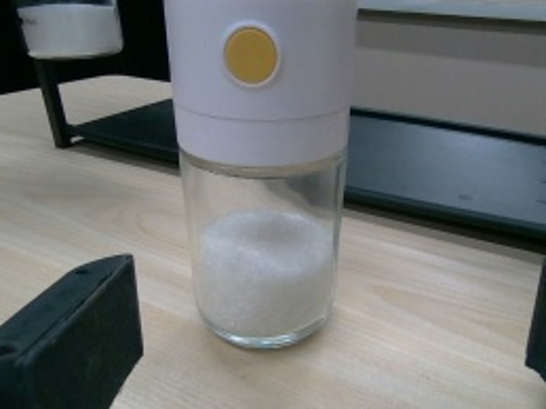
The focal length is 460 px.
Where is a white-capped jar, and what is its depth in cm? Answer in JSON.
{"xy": [262, 43], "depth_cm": 12.1}
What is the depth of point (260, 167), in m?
0.142
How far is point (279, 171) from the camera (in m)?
0.143
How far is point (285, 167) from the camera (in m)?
0.143
